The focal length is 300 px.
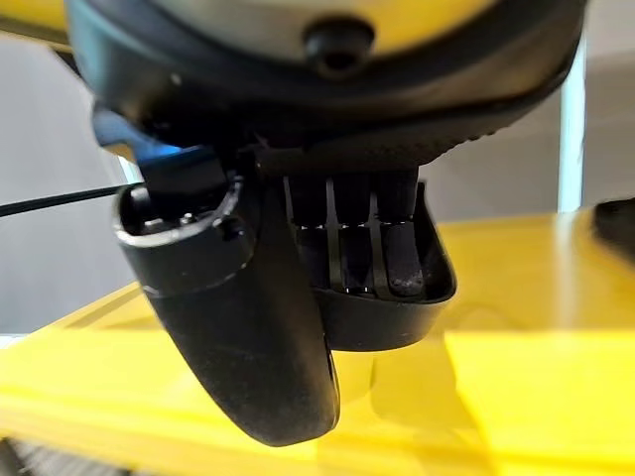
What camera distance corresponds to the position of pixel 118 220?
0.178ft

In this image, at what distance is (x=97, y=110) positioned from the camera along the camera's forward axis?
0.184 ft

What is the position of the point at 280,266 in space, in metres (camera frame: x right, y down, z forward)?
(-0.008, 0.004, 0.065)

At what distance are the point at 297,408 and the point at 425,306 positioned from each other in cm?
4.9

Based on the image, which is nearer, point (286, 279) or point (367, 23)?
point (367, 23)

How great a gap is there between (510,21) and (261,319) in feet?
0.214

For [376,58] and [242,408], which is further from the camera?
[242,408]

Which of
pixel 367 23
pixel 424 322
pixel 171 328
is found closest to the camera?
pixel 367 23

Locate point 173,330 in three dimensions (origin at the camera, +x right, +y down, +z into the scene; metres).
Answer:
(-0.030, 0.017, 0.062)

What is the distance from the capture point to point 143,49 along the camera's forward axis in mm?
42

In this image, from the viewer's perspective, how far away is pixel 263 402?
74mm

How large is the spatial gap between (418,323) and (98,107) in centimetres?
9.9

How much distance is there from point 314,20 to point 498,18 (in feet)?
0.084

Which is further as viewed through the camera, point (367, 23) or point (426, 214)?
point (426, 214)

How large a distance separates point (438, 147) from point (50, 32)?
0.588 feet

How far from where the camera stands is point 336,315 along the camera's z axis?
8.8 centimetres

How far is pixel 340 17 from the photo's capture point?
40 mm

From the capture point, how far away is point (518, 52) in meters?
0.044

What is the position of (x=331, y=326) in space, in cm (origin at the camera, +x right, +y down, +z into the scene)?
(0.5, 2.4, 8.9)

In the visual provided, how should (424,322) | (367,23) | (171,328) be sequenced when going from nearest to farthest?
1. (367,23)
2. (171,328)
3. (424,322)

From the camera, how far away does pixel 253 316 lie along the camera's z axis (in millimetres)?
63

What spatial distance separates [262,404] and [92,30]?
0.260ft

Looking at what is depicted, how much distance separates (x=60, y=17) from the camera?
114mm
